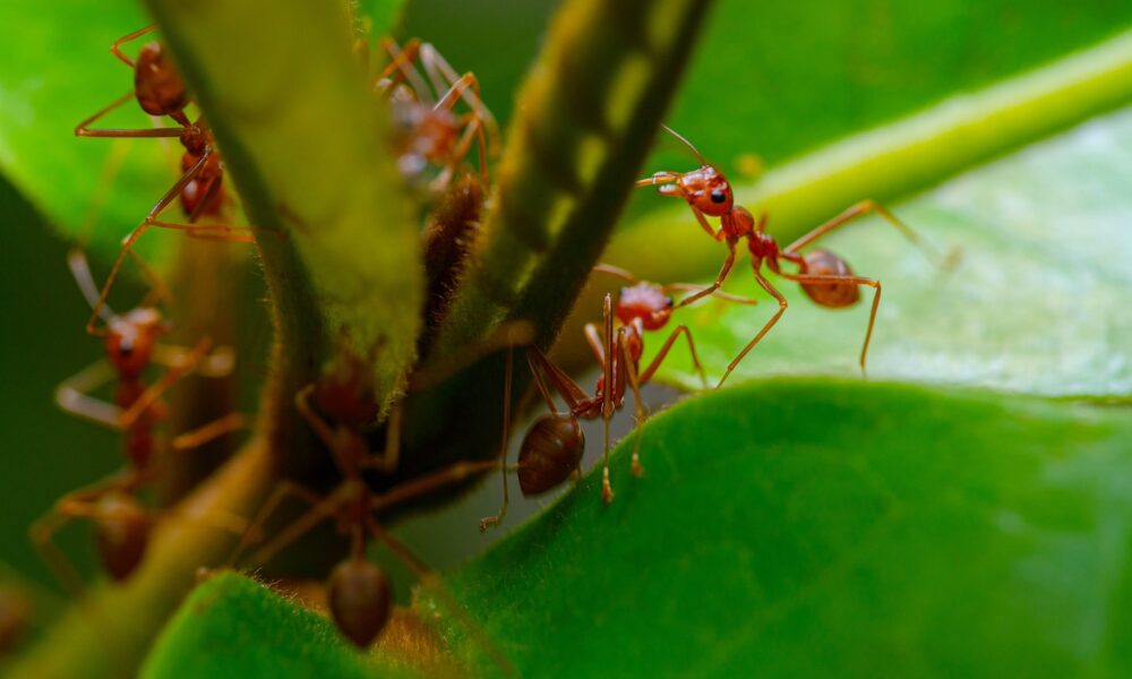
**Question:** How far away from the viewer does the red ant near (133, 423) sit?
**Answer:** about 5.9 cm

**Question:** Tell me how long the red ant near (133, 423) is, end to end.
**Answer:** about 1.0 cm

